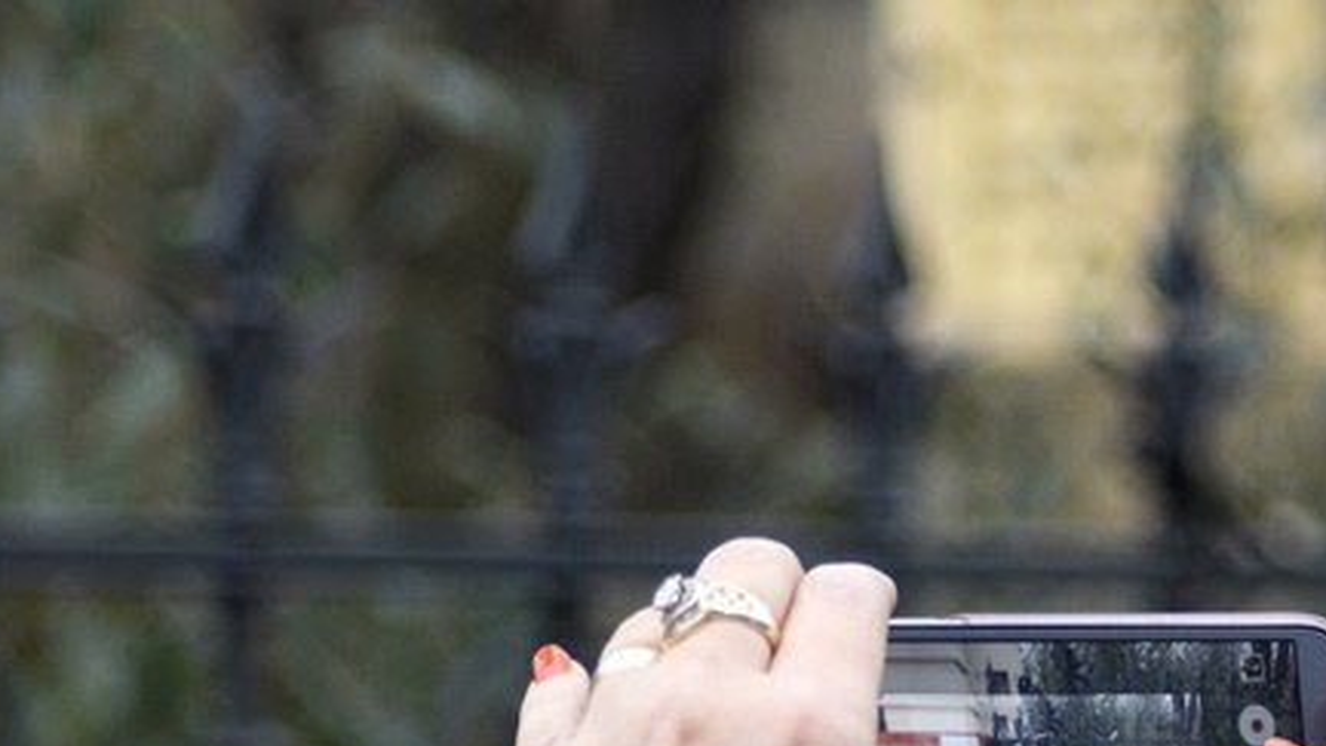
How far is the fence spike at (879, 366) from where the picture was taken? Report lengths in meters. Digits only.
2.14
Please give distance of pixel (329, 667) from the fence spike at (879, 366). Report lengths in meters. Digits only.
0.35
How much further from the lens than pixel (1112, 698) is pixel (1183, 311)? Report lengths in meters. Digits only.
1.06
Tell me if pixel (329, 667) is beyond 4.6 meters from the camera.
no
Depth reading at pixel (308, 560)? Report lengths in meters. Digits only.
2.01
For the log: distance between pixel (1183, 311) and pixel (308, 560)? Report lengths in meters. Digits only.
0.38
